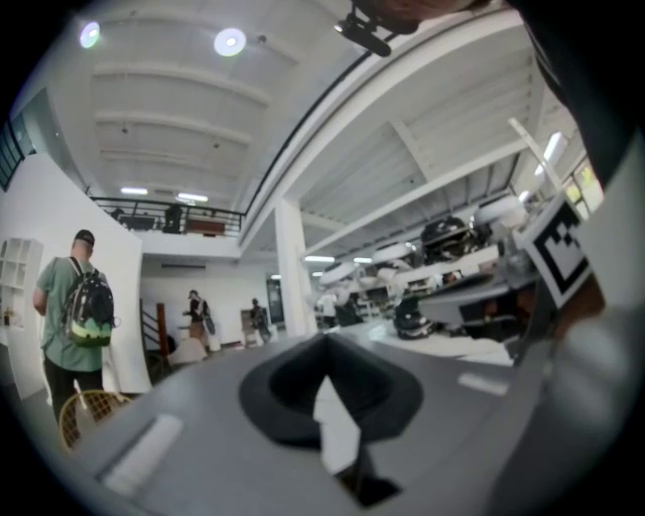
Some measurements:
- So how far away from us is the spot at pixel <350, 197> in this picture in metres? Answer in a sentence.
- The depth of the spot at pixel <350, 197> is 2.41 meters.
- distance from camera to the spot at pixel <217, 332> in metres? Answer in a sentence.
- The spot at pixel <217, 332> lies at roughly 3.40 meters from the camera.
- How far into the scene is the spot at pixel <347, 189>, counting from the camera in metres? Answer in a sentence.
- The camera sees the spot at pixel <347, 189> at a depth of 2.21 meters.
